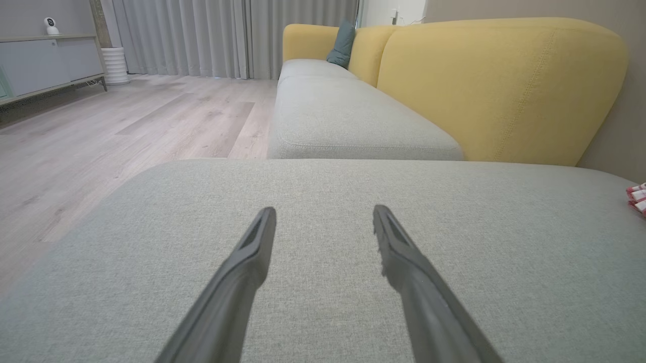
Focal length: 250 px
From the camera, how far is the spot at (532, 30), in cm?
57.2
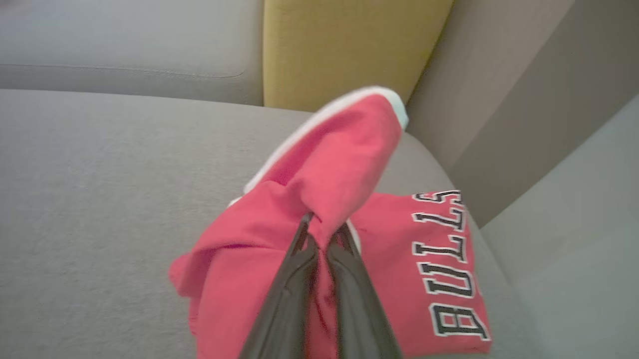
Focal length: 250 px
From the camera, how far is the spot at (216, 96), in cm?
50.9
